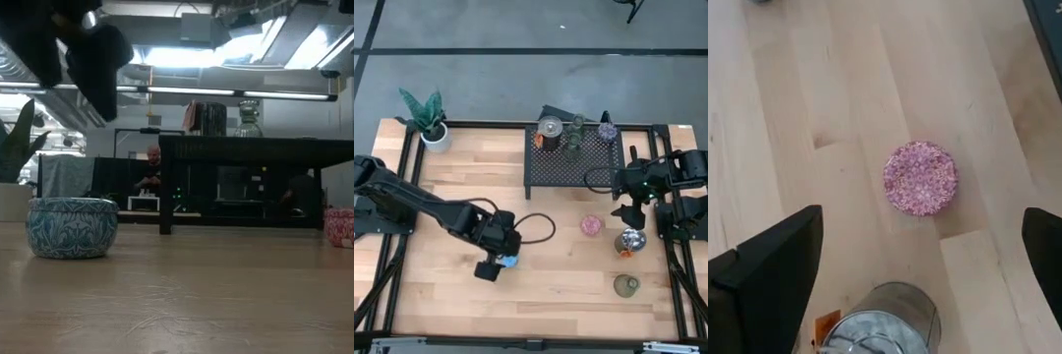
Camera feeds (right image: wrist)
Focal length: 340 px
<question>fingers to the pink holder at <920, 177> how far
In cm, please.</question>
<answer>16.6</answer>
